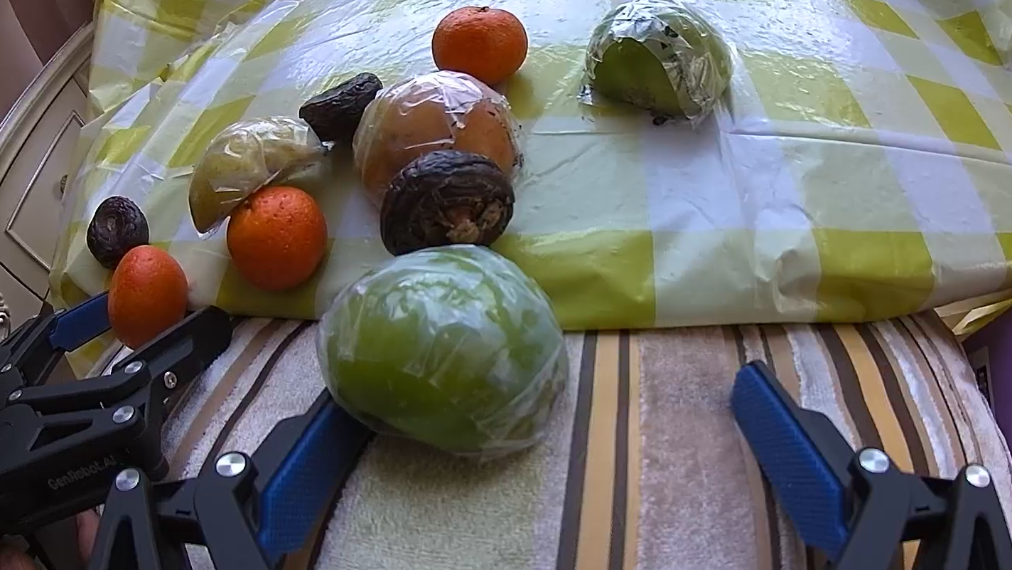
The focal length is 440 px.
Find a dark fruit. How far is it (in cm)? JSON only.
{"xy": [449, 196], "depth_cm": 11.3}
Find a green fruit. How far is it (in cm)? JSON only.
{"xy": [445, 350], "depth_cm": 8.0}
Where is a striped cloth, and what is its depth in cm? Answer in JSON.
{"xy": [627, 558], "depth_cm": 7.1}
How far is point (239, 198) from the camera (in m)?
0.116
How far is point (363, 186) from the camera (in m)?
0.145
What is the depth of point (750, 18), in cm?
20.7
